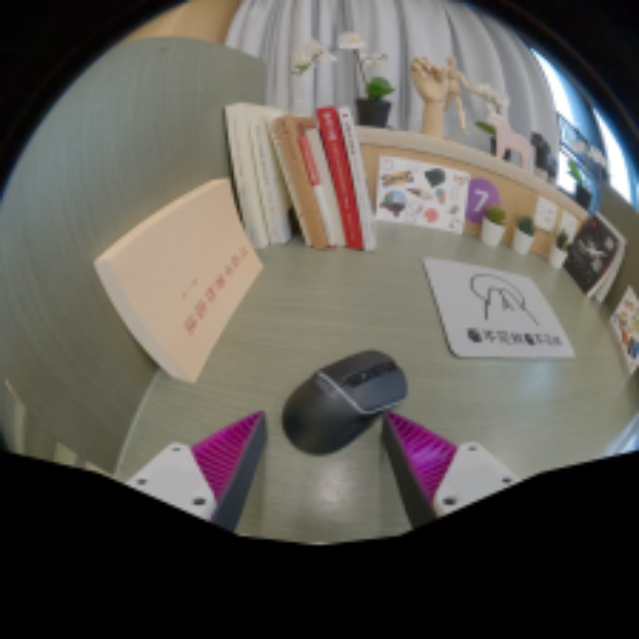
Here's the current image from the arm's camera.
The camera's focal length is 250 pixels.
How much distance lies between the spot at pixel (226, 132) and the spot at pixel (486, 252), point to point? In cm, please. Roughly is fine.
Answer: ~52 cm.
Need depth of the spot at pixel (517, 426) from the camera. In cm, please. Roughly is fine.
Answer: ~17 cm.
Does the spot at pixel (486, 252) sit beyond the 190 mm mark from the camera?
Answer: Yes.
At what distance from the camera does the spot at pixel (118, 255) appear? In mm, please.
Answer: ~136 mm.
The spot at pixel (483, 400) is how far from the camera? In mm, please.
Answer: ~196 mm.
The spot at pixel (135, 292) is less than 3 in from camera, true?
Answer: No.
